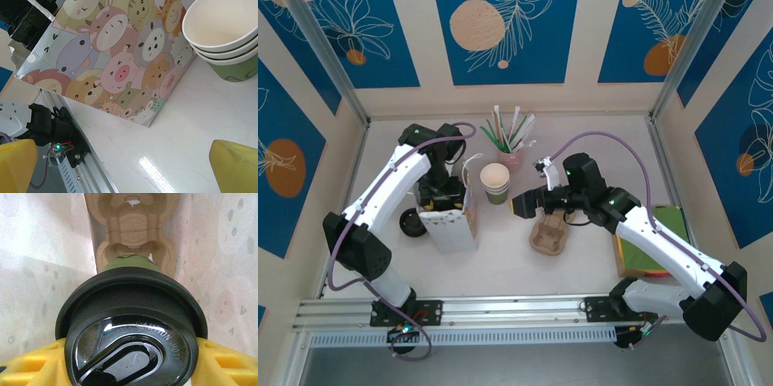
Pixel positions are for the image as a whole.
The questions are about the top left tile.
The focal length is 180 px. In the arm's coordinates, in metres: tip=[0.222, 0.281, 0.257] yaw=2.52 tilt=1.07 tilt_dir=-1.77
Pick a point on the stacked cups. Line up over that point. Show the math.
Stacked cups: at (238, 70)
Going straight down, the gripper lands at: (217, 165)
Gap right in the image ~ 0.064 m
Gap up in the image ~ 0.116 m
Image right, in the arm's axes = (cos(yaw), sin(yaw)) = (cos(2.52), sin(2.52)) = (-0.813, 0.582)
Image up, in the arm's axes = (-sin(yaw), cos(yaw)) = (-0.582, -0.813)
Move = gap right * image right + gap up * image up = 0.064 * (-0.813, 0.582) + 0.116 * (-0.582, -0.813) = (-0.120, -0.057) m
New position = tip + move = (0.222, 0.281) + (-0.120, -0.057) = (0.102, 0.224) m
Distance to move = sqrt((-0.120)**2 + (-0.057)**2) = 0.133 m
Lined up before the move (within 0.02 m)? 0.133 >= 0.02, so no
